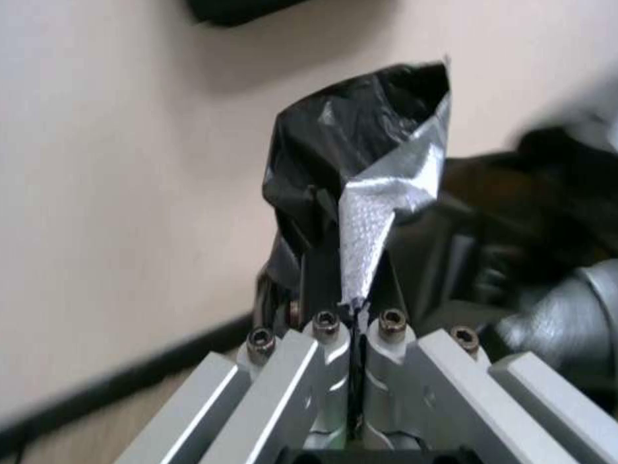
1. Depth comparison between the trash bag @ (362, 213) and the spot at (469, 125): which is farther?
A. the spot at (469, 125)
B. the trash bag @ (362, 213)
A. the spot at (469, 125)
2. Give me the depth of the spot at (30, 165).
A. 36 centimetres
B. 23 centimetres
C. 59 centimetres
A. 36 centimetres
3. Quick one: depth of the spot at (91, 449)?
A. 47 centimetres
B. 101 centimetres
A. 47 centimetres
4. What is the distance between the spot at (56, 296) and the trash bag @ (362, 213), measured point to point?
A. 511 centimetres
B. 233 centimetres
C. 106 centimetres
D. 48 centimetres
D. 48 centimetres
